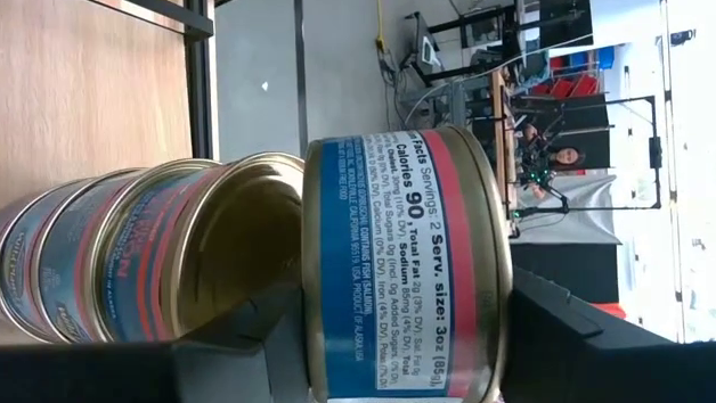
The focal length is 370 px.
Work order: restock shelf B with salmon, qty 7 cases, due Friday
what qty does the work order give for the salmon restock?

7 cases

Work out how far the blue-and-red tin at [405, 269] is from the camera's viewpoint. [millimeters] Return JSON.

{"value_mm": 79}

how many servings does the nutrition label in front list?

2 servings

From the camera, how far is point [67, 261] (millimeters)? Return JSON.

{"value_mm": 131}

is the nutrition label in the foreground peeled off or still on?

still on

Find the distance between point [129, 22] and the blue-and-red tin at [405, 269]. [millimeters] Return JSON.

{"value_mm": 277}

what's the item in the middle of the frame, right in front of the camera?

a can of salmon

